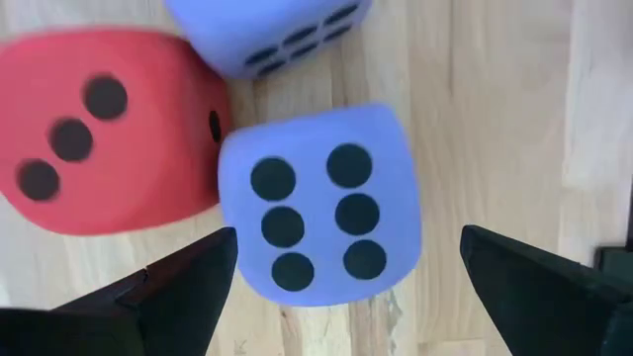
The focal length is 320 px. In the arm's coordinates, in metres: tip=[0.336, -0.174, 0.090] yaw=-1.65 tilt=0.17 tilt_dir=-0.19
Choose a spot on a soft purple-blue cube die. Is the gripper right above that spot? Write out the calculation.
Soft purple-blue cube die: pixel (316, 202)
Spot straight below the gripper: (344, 223)
Gap right in the picture ≈ -0.011 m
Gap up in the picture ≈ 0.008 m
Picture right, in the arm's axes = (cos(yaw), sin(yaw)) = (cos(-1.65), sin(-1.65)) = (-0.079, -0.997)
Picture up, in the arm's axes = (-sin(yaw), cos(yaw)) = (0.997, -0.079)
Move = gap right · picture right + gap up · picture up = -0.011 · (-0.079, -0.997) + 0.008 · (0.997, -0.079) = (0.009, 0.010) m
New position = tip + move = (0.336, -0.174) + (0.009, 0.010) = (0.345, -0.164) m
Distance to move = √(0.009² + 0.010²) = 0.013 m
Lined up (within 0.02 m)? 0.013 < 0.02, so yes
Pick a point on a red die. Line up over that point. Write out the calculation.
Red die: pixel (100, 130)
Spot straight below the gripper: (344, 223)
Gap right in the picture ≈ -0.089 m
Gap up in the picture ≈ 0.036 m
Picture right, in the arm's axes = (cos(yaw), sin(yaw)) = (cos(-1.65), sin(-1.65)) = (-0.079, -0.997)
Picture up, in the arm's axes = (-sin(yaw), cos(yaw)) = (0.997, -0.079)
Move = gap right · picture right + gap up · picture up = -0.089 · (-0.079, -0.997) + 0.036 · (0.997, -0.079) = (0.043, 0.086) m
New position = tip + move = (0.336, -0.174) + (0.043, 0.086) = (0.379, -0.088) m
Distance to move = √(0.043² + 0.086²) = 0.096 m
Lined up before the move (within 0.02 m)? 0.096 ≥ 0.02, so no
